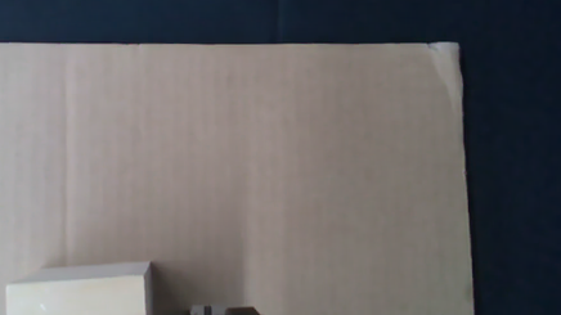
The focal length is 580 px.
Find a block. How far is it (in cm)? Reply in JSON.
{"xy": [73, 304], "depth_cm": 25.4}
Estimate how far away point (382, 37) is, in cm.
34.2
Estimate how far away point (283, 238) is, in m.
0.325
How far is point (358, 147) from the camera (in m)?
0.332
